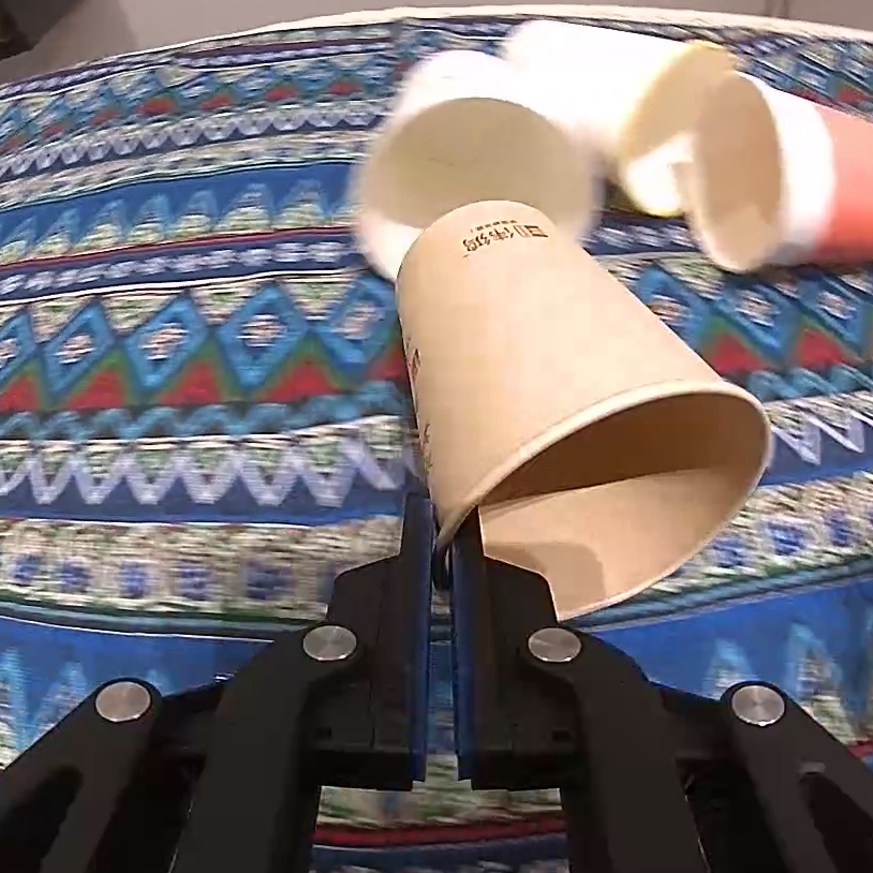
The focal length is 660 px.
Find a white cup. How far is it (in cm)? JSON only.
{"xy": [463, 137], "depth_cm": 19.6}
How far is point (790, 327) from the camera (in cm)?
21.3
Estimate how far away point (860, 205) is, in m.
0.192
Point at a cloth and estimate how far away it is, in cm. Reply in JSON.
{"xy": [63, 413], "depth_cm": 19.9}
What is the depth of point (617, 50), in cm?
22.9
